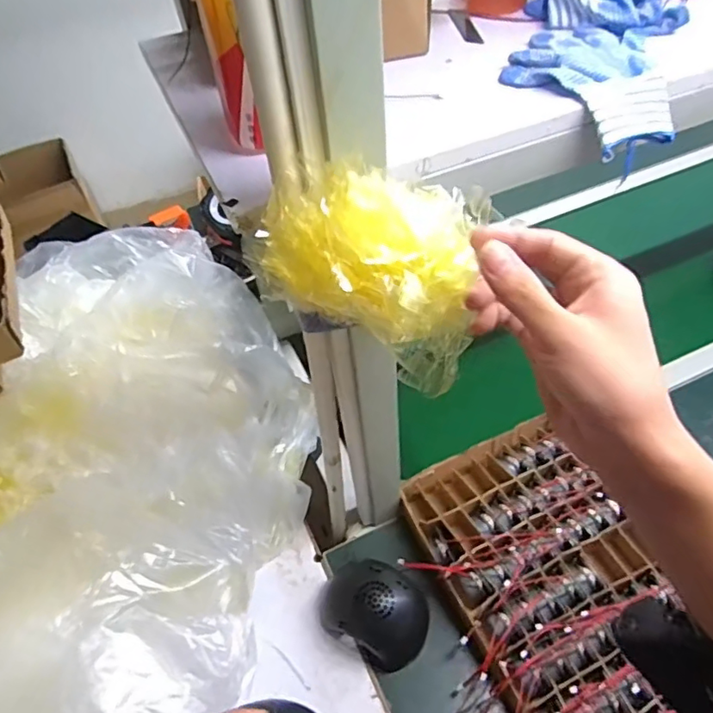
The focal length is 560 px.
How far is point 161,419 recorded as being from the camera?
0.74 meters

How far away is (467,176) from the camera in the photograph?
0.46 meters

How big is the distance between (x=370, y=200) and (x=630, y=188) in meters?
1.10

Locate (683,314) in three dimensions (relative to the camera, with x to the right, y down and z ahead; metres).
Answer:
(0.631, -0.081, 1.087)

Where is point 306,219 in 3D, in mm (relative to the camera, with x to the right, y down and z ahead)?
(-29, -81, 330)

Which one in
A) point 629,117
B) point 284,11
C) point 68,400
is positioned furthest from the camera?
point 68,400

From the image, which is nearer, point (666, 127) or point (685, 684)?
point (685, 684)

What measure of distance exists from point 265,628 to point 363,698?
138 millimetres

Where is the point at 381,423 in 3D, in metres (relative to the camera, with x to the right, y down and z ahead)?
(0.026, 0.070, 0.588)

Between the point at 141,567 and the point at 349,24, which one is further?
the point at 141,567

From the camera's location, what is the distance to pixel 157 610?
1.669 ft

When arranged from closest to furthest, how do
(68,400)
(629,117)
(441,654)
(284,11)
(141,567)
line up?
(284,11) < (629,117) < (141,567) < (441,654) < (68,400)

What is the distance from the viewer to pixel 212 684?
1.607 feet

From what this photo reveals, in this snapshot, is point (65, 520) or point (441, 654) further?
point (441, 654)

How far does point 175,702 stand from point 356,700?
0.24 m

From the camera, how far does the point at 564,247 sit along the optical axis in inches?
11.14

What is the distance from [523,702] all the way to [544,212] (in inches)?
38.06

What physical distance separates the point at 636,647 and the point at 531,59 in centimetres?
46.4

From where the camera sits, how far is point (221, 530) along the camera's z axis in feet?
2.02

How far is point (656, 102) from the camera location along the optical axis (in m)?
0.47

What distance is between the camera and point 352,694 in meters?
0.64

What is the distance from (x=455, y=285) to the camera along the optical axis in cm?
32.0

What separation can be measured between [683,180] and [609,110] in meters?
1.00
